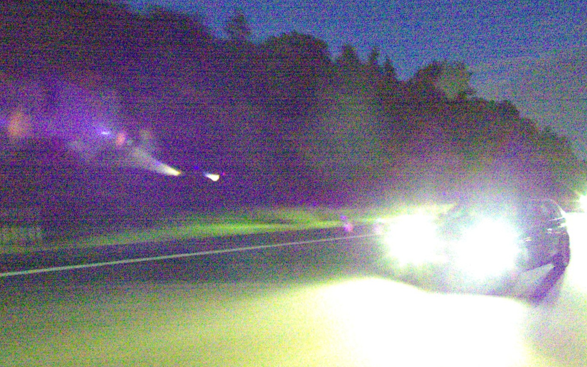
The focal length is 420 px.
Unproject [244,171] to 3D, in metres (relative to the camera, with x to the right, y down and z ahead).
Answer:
(-2.53, -0.59, 21.48)

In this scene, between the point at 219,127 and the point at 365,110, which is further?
the point at 365,110

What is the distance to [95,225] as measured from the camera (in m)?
14.2

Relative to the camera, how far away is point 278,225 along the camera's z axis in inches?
647

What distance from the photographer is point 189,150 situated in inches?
828

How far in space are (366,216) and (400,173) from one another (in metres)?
12.1

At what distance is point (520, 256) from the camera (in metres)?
7.06

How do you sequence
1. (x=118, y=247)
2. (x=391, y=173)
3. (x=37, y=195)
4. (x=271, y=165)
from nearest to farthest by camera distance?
(x=118, y=247)
(x=37, y=195)
(x=271, y=165)
(x=391, y=173)

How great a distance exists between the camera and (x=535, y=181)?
5283 centimetres

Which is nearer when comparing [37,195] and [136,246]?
[136,246]

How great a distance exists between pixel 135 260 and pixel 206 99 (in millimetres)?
16708

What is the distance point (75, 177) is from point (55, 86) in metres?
5.33

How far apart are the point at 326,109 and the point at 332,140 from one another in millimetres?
4003

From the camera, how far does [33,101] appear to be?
1631 centimetres

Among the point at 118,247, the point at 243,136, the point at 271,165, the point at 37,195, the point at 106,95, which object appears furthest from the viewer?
the point at 271,165

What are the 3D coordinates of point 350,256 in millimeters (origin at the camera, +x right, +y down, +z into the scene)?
(1285, 1601, 9774)

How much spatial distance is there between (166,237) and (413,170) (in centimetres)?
2535

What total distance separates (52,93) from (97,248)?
35.9ft

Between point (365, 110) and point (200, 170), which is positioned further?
point (365, 110)

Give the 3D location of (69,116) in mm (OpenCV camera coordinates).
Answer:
(-9649, -2764, 17750)

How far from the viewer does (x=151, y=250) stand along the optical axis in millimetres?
10350

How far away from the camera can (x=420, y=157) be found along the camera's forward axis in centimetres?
3853

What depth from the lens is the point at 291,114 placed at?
32004mm
